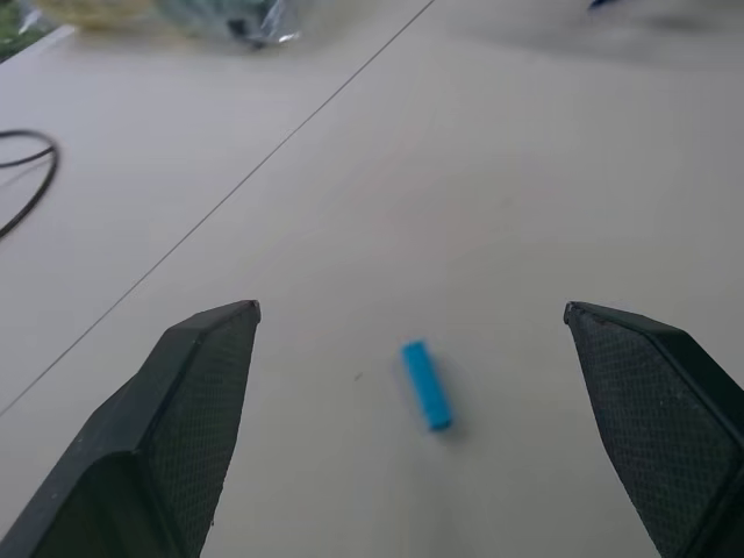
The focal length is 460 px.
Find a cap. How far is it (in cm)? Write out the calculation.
Position in the image: (424, 385)
Edge pixels: (411, 343), (443, 429)
Apparent size = √((443 − 411)² + (429 − 343)²) = 92 px
Real size ≈ 3.3 cm
Depth = focal length × real size / apparent size = 460 × 3.3 / 92 = 16.5 cm
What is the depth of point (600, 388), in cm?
8.7
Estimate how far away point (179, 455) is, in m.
0.063
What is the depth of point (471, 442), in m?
0.150
